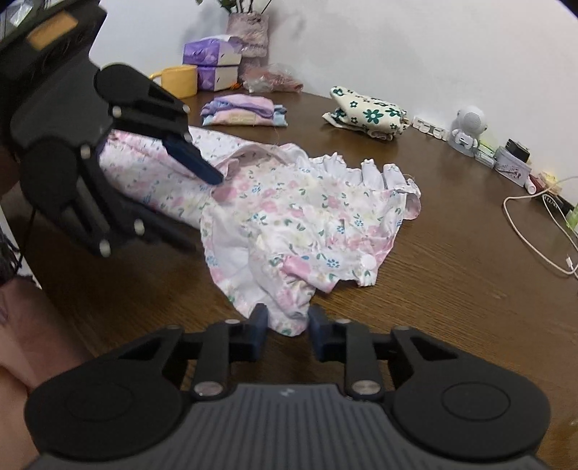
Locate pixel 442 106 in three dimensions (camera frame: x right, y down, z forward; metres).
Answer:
(0.420, -0.378, 0.578)

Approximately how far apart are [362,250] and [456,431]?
191 mm

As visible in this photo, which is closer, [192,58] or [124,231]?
[124,231]

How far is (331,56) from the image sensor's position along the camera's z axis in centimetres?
64.1

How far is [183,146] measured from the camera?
0.194 m

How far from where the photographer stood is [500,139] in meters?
0.533

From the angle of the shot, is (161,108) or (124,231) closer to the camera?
(124,231)

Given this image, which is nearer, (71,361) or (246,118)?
(71,361)

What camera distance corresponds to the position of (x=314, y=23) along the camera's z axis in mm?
593

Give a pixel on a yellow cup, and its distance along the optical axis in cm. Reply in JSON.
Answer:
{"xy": [179, 81], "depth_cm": 53.2}

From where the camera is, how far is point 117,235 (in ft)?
0.487

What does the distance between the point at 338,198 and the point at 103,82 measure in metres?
0.244

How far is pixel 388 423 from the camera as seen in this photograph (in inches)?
1.69

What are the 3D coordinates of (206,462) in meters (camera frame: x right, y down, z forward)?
(-0.014, 0.037, 0.033)

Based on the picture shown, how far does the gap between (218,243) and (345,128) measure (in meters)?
0.412

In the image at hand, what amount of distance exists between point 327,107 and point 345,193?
0.428 metres

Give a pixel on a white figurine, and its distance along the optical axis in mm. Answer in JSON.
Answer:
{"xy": [468, 130], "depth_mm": 532}

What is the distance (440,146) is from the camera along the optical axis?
0.547 m

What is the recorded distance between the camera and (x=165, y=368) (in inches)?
2.43
